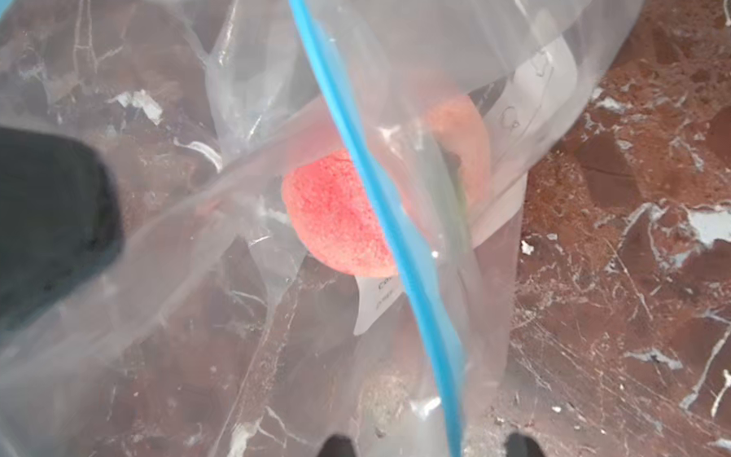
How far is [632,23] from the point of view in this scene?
8.78 inches

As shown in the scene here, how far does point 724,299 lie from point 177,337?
296mm

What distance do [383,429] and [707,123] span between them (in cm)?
20.0

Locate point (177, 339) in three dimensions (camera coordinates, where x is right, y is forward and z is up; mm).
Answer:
(-110, 356, -59)

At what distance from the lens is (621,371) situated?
0.231 metres

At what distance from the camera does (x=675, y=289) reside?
0.720 feet

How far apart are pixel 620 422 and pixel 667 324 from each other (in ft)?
0.142

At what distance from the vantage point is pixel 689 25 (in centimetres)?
21.2

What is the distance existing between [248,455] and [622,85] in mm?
266

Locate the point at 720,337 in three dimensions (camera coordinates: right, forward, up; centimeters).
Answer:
(14.2, 21.2, -4.0)

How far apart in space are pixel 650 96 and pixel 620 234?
5.7 cm

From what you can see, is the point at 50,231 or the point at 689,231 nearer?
the point at 50,231

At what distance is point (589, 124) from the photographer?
234mm

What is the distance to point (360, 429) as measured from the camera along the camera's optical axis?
29.2cm

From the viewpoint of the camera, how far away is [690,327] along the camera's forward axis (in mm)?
217

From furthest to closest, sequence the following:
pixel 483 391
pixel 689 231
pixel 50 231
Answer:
pixel 483 391
pixel 689 231
pixel 50 231

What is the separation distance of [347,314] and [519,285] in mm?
92

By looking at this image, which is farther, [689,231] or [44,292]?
[689,231]

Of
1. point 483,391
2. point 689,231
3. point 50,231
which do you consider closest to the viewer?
point 50,231

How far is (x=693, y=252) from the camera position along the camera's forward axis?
0.216 m

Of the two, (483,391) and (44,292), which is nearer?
(44,292)

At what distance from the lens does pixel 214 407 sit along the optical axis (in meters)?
0.342

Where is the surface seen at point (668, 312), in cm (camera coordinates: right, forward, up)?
(12.6, 22.1, -3.2)
